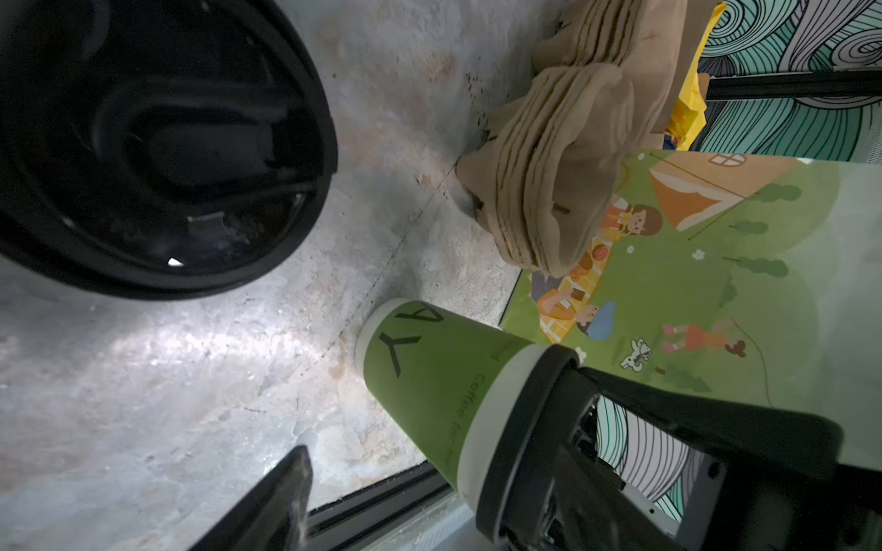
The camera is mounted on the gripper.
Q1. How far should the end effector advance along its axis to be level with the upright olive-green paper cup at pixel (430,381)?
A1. About 2.1 in.

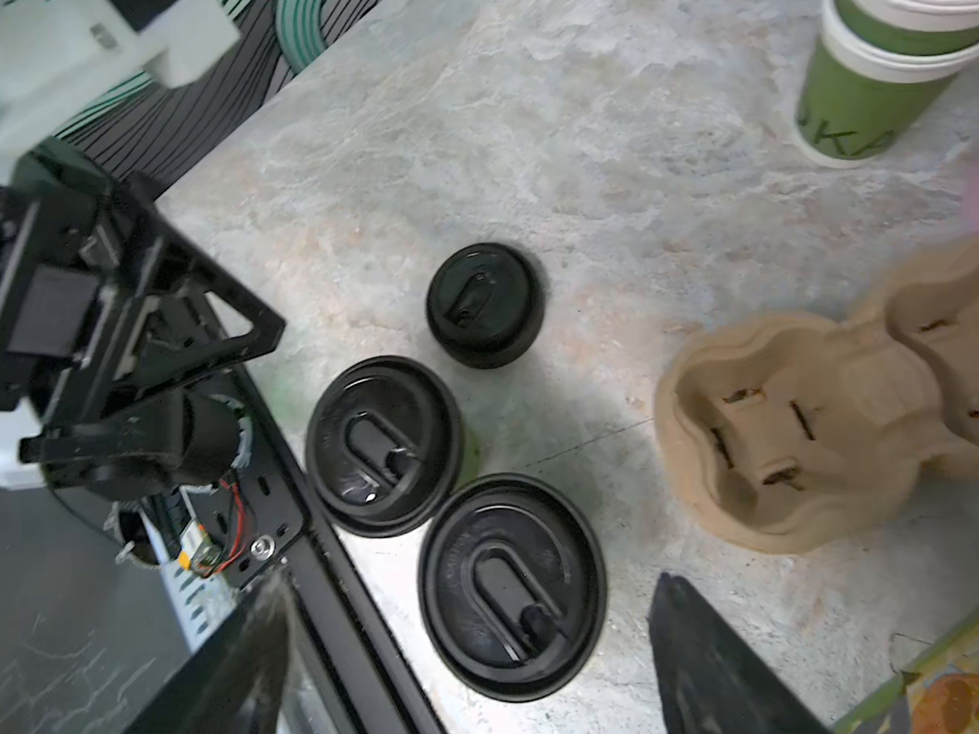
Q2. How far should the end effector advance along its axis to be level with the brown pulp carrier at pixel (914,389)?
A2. About 5.8 in.

